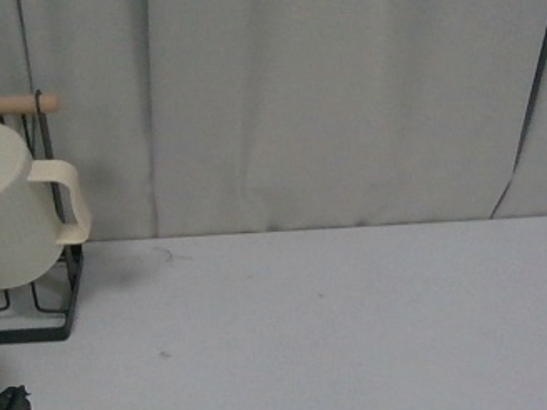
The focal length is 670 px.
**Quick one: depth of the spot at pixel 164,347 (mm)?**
509 mm

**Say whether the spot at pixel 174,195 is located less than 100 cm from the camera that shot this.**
yes

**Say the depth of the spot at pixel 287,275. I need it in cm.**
60.4 cm

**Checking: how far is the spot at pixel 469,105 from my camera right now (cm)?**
60.3 cm

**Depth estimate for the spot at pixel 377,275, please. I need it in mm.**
607 mm

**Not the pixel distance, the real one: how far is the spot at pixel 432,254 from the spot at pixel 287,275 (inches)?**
5.7 in

